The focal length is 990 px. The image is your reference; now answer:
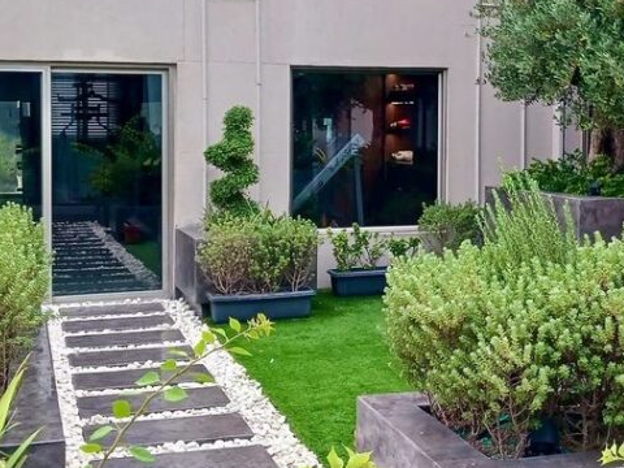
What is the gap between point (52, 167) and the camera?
9.63 metres

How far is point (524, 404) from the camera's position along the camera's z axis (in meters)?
3.81

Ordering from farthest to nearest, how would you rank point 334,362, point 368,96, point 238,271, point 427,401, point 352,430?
1. point 368,96
2. point 238,271
3. point 334,362
4. point 352,430
5. point 427,401

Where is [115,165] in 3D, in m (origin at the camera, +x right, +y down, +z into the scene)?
(-1.92, -0.68, 9.86)

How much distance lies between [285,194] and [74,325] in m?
2.44

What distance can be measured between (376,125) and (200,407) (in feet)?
15.6

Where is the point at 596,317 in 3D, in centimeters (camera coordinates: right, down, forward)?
(111, 33, 383)

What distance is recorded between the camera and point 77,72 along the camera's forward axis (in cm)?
963

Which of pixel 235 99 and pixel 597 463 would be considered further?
pixel 235 99

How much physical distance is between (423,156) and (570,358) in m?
6.83

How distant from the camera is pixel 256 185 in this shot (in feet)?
32.8

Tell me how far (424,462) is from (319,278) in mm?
6484

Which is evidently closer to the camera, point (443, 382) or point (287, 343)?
point (443, 382)

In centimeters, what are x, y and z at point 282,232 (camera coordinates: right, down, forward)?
(-26, -2, 894)

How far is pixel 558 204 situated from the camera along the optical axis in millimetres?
8061

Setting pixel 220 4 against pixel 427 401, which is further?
pixel 220 4

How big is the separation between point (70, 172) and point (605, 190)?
16.5ft

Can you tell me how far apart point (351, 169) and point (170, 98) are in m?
1.99

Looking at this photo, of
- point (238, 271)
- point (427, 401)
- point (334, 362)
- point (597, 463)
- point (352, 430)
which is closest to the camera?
point (597, 463)

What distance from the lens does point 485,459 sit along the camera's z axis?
3676 mm

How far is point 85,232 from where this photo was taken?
9895mm

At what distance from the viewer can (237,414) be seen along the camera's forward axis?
623 cm

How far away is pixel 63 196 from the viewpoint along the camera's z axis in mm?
9723
